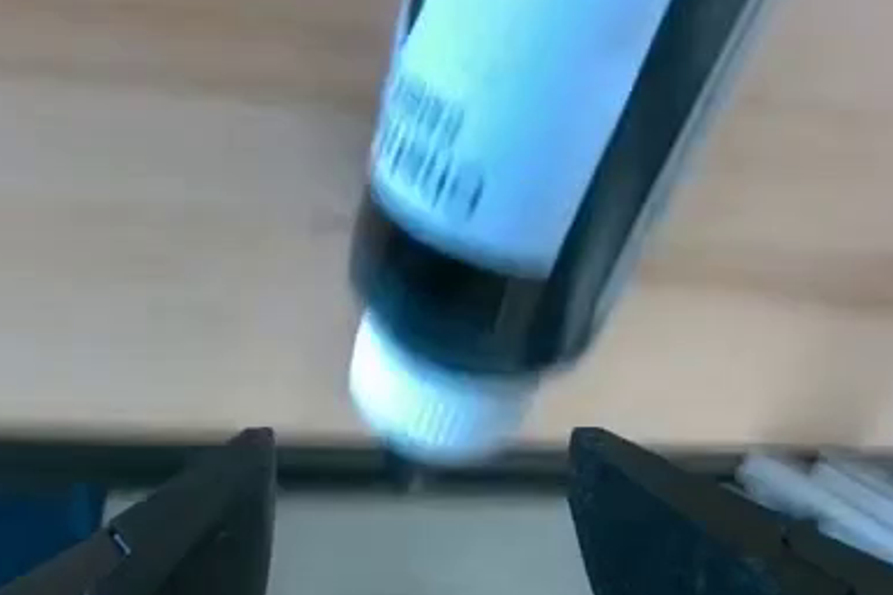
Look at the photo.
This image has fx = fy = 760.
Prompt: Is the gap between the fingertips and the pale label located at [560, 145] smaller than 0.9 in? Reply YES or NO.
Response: NO.

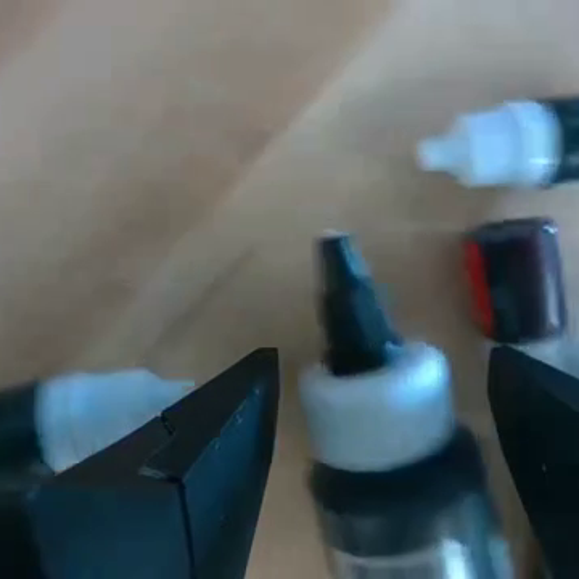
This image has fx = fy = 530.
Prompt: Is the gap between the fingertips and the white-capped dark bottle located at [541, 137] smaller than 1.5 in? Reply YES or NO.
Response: NO.

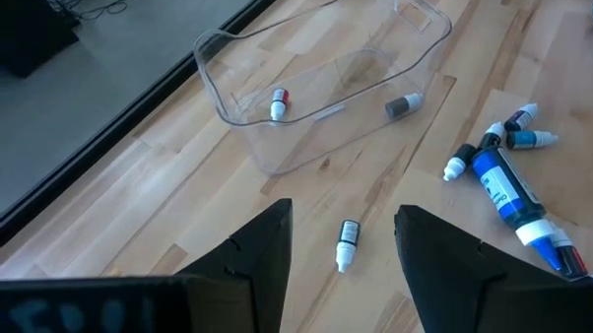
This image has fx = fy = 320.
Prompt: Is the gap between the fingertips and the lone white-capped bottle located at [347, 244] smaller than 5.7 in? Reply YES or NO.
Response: NO.

